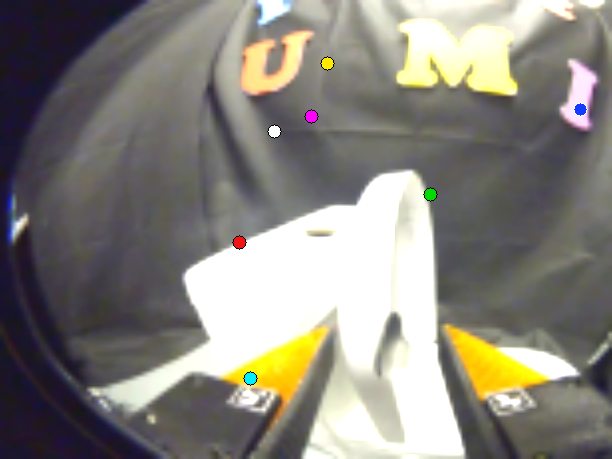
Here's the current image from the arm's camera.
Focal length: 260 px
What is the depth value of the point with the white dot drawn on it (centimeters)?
98.6 cm.
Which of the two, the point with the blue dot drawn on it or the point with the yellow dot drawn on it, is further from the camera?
The point with the yellow dot drawn on it.
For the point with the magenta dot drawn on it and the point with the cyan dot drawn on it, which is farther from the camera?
The point with the magenta dot drawn on it.
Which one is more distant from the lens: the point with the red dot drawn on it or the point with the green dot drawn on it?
The point with the red dot drawn on it.
